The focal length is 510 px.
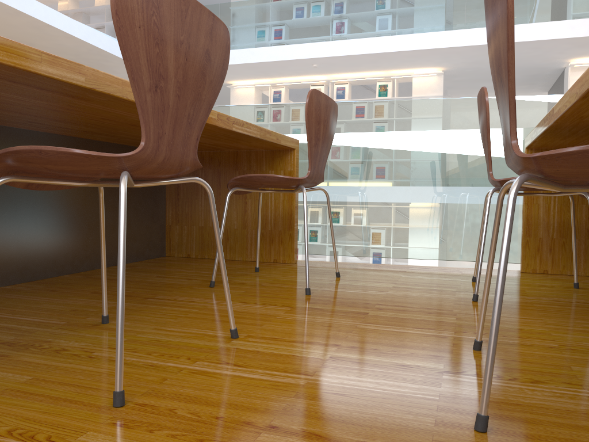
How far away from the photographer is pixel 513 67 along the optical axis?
748mm

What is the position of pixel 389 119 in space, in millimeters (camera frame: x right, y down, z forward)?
(461, -492, 2472)

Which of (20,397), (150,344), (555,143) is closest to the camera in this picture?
(20,397)

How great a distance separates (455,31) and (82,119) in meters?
6.23

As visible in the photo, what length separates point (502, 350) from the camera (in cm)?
110

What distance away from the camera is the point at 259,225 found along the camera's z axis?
215 centimetres

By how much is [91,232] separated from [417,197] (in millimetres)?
1494

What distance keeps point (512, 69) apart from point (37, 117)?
1.37 m

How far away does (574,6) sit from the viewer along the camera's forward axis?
635cm

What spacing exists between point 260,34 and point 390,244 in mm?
6089

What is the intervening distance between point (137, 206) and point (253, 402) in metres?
1.84

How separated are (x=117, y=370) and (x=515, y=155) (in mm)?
700

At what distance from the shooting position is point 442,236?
7.99ft

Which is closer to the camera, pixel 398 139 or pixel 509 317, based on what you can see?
pixel 509 317

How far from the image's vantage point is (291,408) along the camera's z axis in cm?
79

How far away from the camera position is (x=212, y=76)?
1057 mm

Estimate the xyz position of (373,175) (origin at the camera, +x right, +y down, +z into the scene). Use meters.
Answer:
(0.39, -0.22, 2.50)

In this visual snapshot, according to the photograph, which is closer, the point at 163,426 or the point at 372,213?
the point at 163,426

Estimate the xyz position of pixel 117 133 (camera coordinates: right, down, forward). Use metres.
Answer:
(-0.67, -0.33, 1.95)

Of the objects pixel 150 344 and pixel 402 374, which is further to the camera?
pixel 150 344

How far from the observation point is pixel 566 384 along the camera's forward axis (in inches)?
35.7

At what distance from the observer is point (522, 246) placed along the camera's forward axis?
2.29 m

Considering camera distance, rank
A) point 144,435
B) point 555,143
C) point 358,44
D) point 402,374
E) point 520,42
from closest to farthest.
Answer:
point 144,435 < point 402,374 < point 555,143 < point 520,42 < point 358,44
